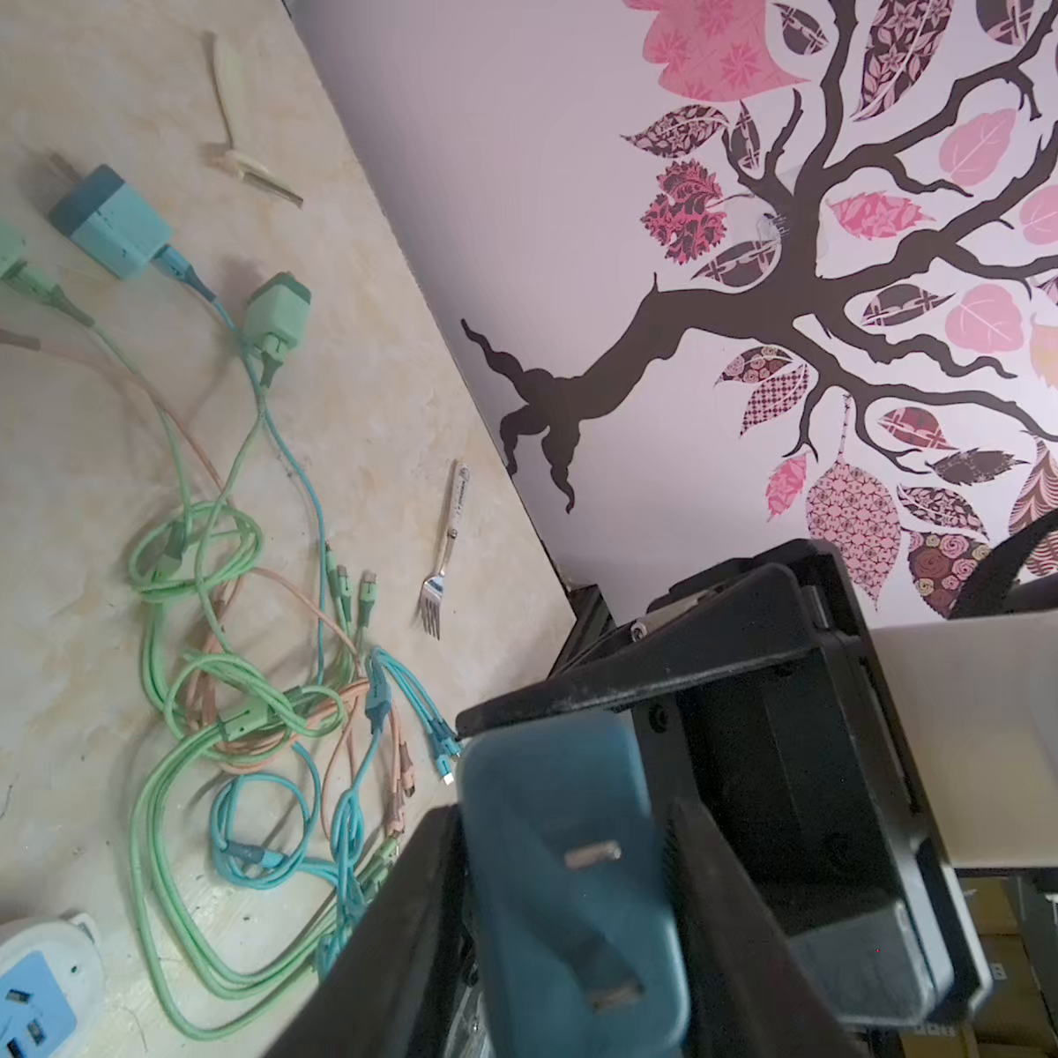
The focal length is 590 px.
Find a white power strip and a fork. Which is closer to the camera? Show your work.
White power strip: pixel (12, 1001), depth ≈ 21.5 cm
Fork: pixel (429, 604), depth ≈ 50.4 cm
Comparison: 21.5 < 50.4
Answer: white power strip
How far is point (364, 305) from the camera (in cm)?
54.5
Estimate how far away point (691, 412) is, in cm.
66.1
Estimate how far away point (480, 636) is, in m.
0.553
